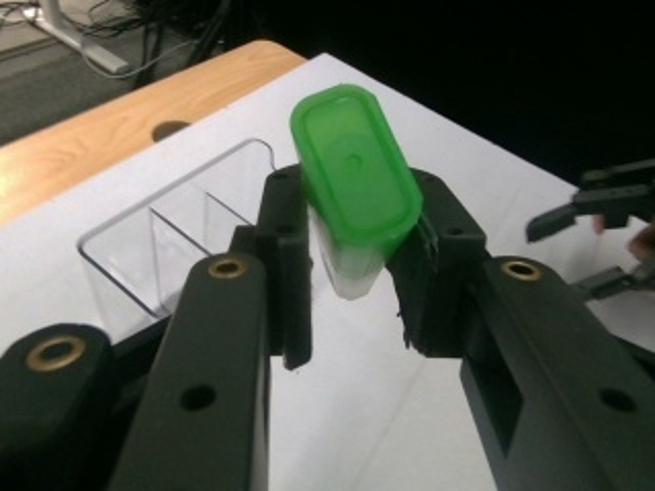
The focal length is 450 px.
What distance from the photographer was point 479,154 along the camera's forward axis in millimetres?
516

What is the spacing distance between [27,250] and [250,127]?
0.759 feet

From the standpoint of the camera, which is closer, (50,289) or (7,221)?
(50,289)

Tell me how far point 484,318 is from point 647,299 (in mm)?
442

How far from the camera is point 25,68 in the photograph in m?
1.478

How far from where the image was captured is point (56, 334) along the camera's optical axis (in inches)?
2.52

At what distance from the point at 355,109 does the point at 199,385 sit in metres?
0.059

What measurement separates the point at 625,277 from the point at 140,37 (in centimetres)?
192.2

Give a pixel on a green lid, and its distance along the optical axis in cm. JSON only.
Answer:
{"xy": [355, 174], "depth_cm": 8.6}

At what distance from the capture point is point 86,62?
1.577m

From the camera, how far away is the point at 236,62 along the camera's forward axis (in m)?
0.565

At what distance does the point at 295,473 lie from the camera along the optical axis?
0.827 ft

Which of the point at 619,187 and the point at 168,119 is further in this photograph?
the point at 168,119

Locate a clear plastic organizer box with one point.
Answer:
(166, 219)

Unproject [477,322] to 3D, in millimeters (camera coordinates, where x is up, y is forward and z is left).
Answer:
(-14, 83, -28)

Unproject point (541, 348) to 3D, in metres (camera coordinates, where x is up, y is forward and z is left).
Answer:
(-0.014, 0.062, -0.030)

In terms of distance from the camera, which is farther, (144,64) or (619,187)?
(144,64)

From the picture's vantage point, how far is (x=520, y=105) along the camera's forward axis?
0.825 m

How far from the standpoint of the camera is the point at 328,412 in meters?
0.279
